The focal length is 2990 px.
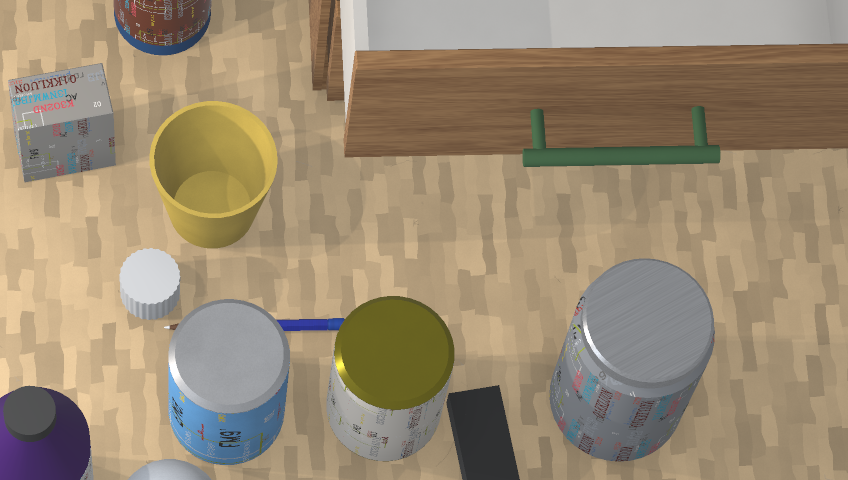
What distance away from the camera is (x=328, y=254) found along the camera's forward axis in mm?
1964

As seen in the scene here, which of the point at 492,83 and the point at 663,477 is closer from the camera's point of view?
the point at 492,83

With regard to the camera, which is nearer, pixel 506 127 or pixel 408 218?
pixel 506 127

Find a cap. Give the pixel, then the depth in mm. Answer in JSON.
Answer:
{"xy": [149, 283], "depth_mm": 1916}

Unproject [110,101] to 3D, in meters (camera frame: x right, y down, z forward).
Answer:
(-0.199, -0.088, 1.901)

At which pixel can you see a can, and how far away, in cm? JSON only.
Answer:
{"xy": [227, 381], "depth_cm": 180.9}

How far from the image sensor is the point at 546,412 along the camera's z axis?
1934mm

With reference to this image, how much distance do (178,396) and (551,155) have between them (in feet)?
0.898

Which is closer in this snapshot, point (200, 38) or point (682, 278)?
point (682, 278)

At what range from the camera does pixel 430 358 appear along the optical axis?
182.5cm

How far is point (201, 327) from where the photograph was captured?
71.69 inches

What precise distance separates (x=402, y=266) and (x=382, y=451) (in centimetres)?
13.9

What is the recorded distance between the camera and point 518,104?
5.824 feet

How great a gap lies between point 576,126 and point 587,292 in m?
0.102

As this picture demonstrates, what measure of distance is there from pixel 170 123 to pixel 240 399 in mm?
203

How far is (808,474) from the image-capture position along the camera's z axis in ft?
6.339

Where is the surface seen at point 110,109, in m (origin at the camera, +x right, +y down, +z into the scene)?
(-0.199, -0.083, 1.899)

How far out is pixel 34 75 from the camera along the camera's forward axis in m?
1.904

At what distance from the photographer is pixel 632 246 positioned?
1983 millimetres
